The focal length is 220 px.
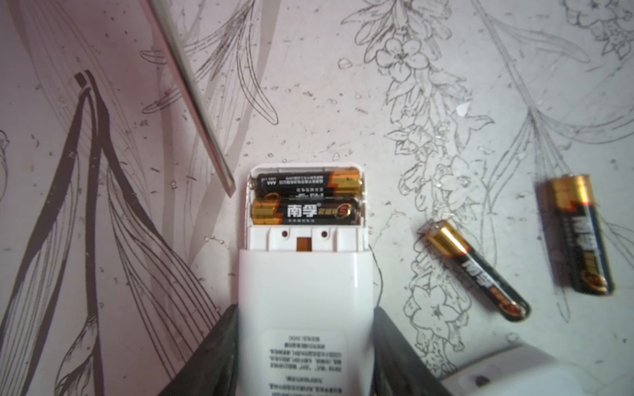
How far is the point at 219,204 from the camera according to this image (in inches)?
4.28

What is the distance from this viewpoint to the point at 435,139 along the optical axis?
10.1 cm

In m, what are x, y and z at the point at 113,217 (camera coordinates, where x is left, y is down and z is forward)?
(0.097, 0.012, 0.114)

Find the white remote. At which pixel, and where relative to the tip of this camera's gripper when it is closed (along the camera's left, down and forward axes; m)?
(303, 291), offset (0.000, -0.016, -0.010)

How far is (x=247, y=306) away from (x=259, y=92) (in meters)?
0.09

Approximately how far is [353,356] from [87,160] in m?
0.16

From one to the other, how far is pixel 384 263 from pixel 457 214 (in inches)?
1.49

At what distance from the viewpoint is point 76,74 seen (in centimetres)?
12.3

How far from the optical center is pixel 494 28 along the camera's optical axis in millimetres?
103

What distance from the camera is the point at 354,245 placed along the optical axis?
87 mm

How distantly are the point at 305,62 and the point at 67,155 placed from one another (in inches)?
5.30

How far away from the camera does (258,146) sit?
10.9 centimetres

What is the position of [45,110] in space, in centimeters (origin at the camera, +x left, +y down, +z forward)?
(14.4, -4.3, 12.3)

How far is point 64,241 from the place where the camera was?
0.12 metres

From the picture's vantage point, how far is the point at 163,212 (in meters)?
0.11

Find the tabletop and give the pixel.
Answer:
[343, 86]

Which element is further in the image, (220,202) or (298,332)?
(220,202)

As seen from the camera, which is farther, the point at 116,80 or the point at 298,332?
the point at 116,80
